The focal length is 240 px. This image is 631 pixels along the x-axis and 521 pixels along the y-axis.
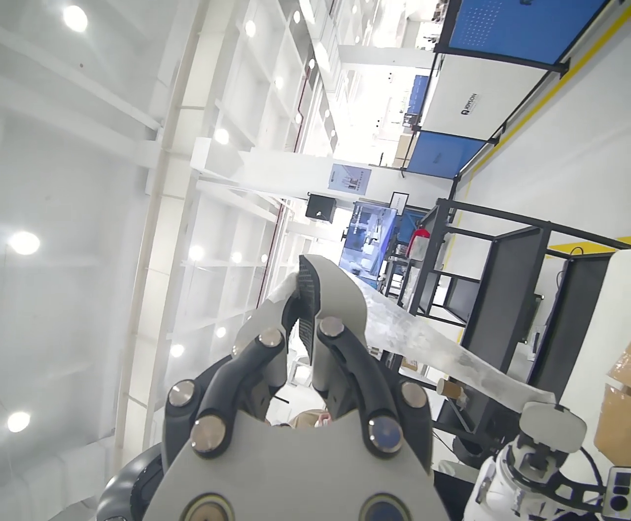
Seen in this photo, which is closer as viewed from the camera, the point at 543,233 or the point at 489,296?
the point at 543,233

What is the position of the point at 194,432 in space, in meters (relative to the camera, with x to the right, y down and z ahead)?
(-0.027, 0.042, 0.056)

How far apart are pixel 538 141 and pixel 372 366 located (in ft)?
9.824

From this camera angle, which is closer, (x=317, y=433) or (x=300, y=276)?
(x=317, y=433)

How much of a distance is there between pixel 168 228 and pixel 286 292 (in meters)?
3.072

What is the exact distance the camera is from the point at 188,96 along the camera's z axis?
8.659 feet

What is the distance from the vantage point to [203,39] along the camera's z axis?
2626 mm

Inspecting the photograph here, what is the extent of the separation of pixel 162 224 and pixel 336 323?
3.154m

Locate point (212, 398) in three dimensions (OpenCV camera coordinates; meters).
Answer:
(-0.026, 0.039, 0.065)

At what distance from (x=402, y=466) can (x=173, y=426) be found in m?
0.058

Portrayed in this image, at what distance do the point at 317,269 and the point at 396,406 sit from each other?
0.185 ft

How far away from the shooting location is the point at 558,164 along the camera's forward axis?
63.40 inches

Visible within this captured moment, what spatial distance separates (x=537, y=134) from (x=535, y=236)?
6.804 ft

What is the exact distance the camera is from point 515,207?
80.95 inches

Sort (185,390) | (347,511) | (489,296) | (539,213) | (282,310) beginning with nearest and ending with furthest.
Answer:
(347,511)
(185,390)
(282,310)
(489,296)
(539,213)

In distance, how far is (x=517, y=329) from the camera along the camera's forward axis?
75.1 centimetres

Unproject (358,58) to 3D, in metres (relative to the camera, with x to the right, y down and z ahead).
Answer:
(0.997, -3.964, 4.489)

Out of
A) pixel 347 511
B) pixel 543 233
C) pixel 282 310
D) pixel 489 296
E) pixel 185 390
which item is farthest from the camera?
pixel 489 296

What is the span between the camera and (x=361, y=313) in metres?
0.092

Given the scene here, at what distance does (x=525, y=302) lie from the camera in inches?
29.20

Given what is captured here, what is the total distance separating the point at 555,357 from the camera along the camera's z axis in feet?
2.923

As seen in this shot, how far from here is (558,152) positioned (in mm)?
1633

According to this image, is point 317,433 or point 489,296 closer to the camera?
point 317,433
